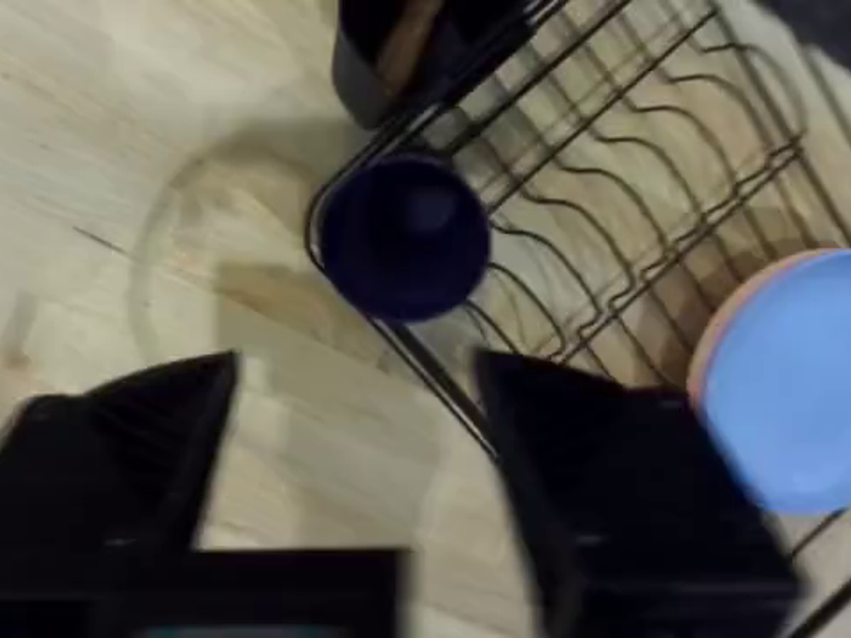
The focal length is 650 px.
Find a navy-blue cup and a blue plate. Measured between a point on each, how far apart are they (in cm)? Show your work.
Navy-blue cup: pixel (403, 224), depth ≈ 36.5 cm
Blue plate: pixel (805, 380), depth ≈ 43.3 cm
Offset in the image plane ≈ 29.2 cm
Depth offset = 43.3 - 36.5 = 6.8 cm
Total distance = sqrt(offset in the image plane^2 + depth offset^2) = sqrt(29.2^2 + 6.8^2) = 30.0 cm
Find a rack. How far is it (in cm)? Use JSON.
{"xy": [624, 142], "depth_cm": 41.7}
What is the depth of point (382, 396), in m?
0.420
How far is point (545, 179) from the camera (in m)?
0.413
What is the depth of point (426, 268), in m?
0.342
